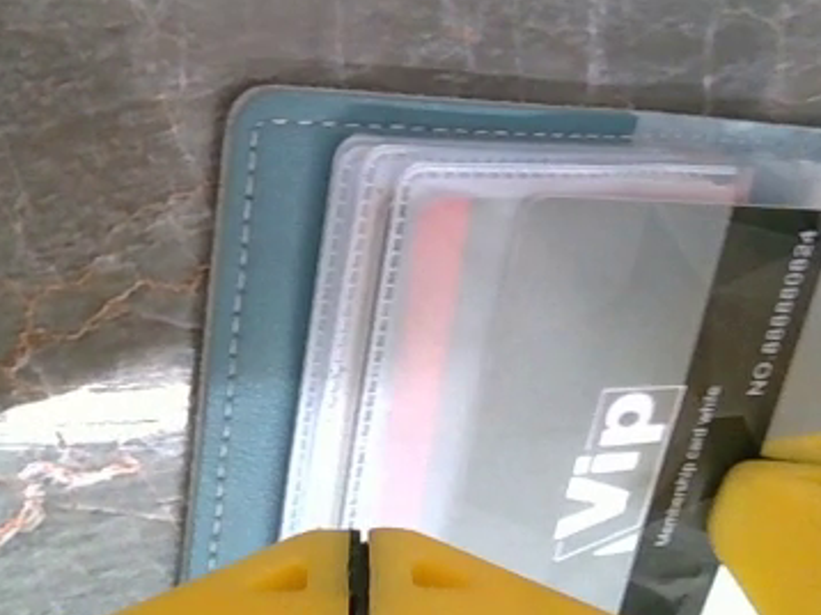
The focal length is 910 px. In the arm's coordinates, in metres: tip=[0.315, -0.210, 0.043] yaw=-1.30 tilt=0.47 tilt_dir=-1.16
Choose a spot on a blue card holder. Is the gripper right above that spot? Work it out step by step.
Blue card holder: at (283, 134)
Going straight down, the gripper lands at: (256, 430)
Gap right in the picture ≈ 0.007 m
Gap up in the picture ≈ 0.039 m
Picture right, in the arm's axes = (cos(yaw), sin(yaw)) = (cos(-1.30), sin(-1.30)) = (0.267, -0.964)
Picture up, in the arm's axes = (-sin(yaw), cos(yaw)) = (0.964, 0.267)
Move = gap right * picture right + gap up * picture up = 0.007 * (0.267, -0.964) + 0.039 * (0.964, 0.267) = (0.039, 0.004) m
Goal = tip + move = (0.315, -0.210) + (0.039, 0.004) = (0.354, -0.206) m
Distance to move = sqrt(0.039^2 + 0.004^2) = 0.039 m
Lined up (within 0.02 m)? 0.039 >= 0.02, so no
